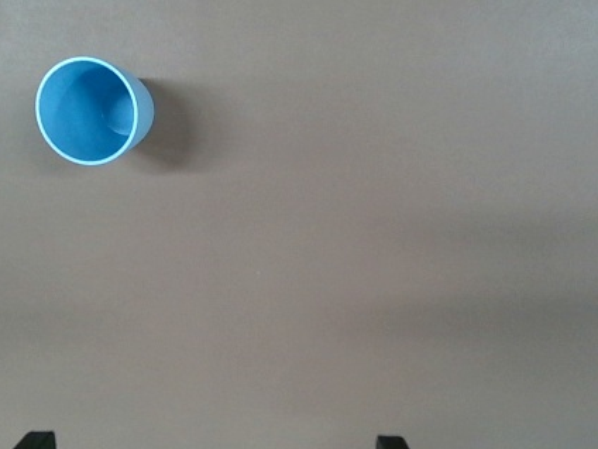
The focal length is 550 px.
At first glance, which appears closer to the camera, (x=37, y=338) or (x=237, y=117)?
(x=237, y=117)

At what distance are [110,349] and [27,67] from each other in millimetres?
284

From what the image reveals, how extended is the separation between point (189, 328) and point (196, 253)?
7.9 centimetres

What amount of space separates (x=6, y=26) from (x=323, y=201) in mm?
330

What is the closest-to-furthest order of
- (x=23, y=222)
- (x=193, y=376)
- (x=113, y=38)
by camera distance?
(x=113, y=38), (x=23, y=222), (x=193, y=376)

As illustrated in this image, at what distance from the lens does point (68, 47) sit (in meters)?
0.48

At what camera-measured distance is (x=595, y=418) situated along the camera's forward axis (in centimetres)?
56.9

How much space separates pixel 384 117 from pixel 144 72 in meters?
0.22

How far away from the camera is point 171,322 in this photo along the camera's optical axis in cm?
53.9

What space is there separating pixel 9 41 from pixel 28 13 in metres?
0.03

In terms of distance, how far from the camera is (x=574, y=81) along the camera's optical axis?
0.50 m

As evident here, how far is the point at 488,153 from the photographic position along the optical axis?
512 millimetres

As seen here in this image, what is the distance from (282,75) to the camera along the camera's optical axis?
494 mm

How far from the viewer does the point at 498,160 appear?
1.686ft

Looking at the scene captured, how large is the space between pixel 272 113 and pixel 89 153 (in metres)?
0.17

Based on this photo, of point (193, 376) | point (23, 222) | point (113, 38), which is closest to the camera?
point (113, 38)

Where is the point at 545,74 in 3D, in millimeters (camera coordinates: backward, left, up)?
(-499, -215, 131)

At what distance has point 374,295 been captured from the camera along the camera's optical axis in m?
0.54

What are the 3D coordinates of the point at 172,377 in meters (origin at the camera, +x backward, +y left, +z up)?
(-0.552, 0.131, -0.159)

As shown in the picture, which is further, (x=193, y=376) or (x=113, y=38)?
(x=193, y=376)

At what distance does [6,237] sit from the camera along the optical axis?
51.8 cm

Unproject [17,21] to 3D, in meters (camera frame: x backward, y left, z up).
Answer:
(-0.479, 0.254, 0.183)
